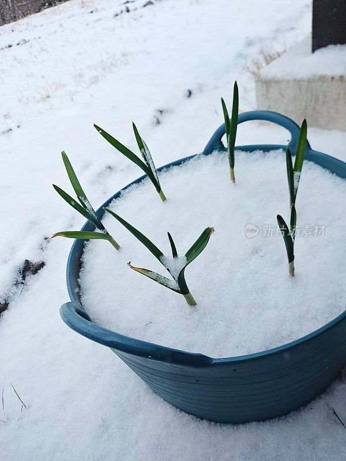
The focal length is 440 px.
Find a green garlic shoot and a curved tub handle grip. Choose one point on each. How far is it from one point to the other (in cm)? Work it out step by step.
Green garlic shoot: at (167, 261), depth ≈ 55.0 cm
Curved tub handle grip: at (126, 342), depth ≈ 49.5 cm
Gap across the image ≈ 10.0 cm
Depth gap = 55.0 - 49.5 = 5.5 cm
Straight-line distance = √(gap across the image² + depth gap²) = √(10.0² + 5.5²) = 11.4 cm
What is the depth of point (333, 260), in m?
0.619
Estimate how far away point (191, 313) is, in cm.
61.7
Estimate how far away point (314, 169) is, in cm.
76.0
